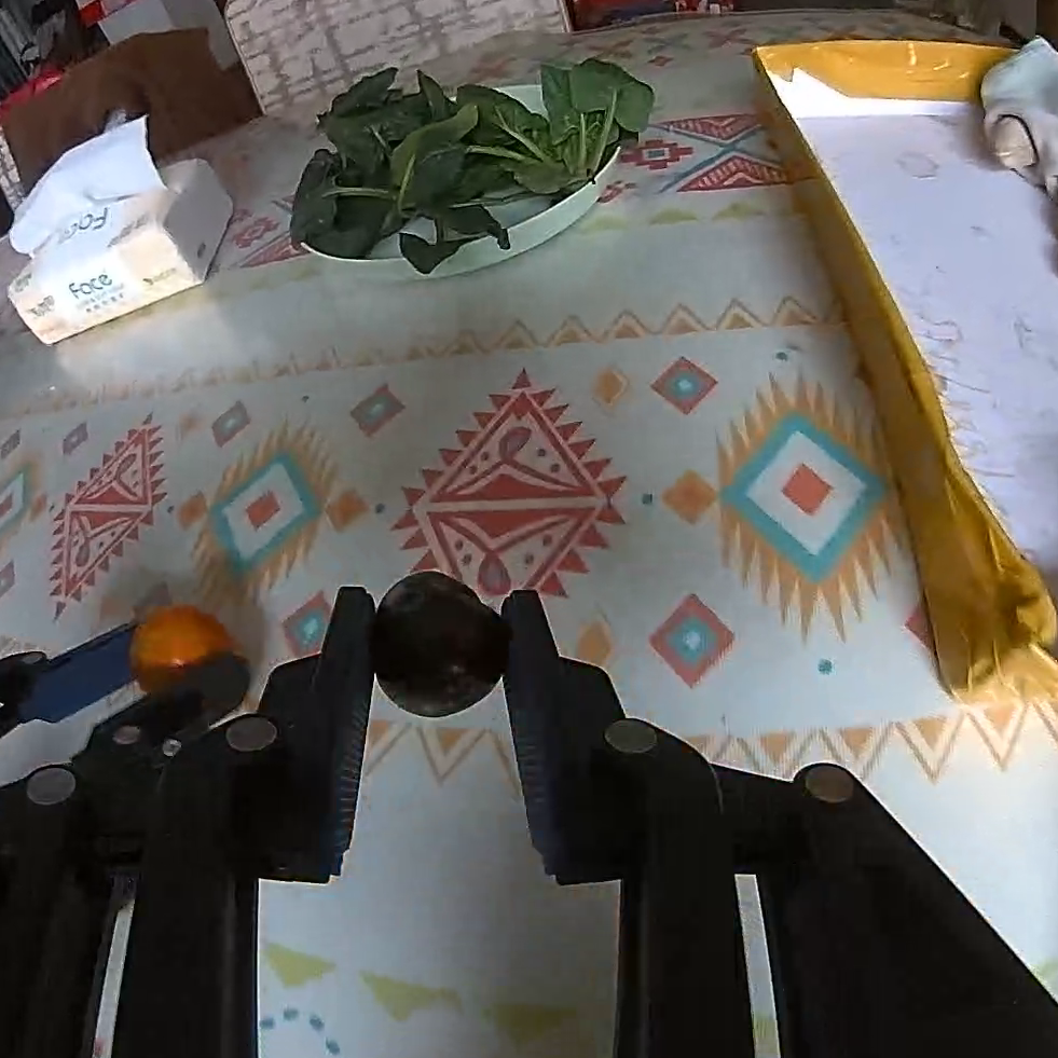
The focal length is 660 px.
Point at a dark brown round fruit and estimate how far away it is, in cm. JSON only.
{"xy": [440, 642], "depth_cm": 11.4}
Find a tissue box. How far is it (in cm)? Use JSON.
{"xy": [115, 259], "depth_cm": 35.5}
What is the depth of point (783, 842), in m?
0.06
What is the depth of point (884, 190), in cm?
23.1
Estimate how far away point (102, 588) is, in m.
0.24
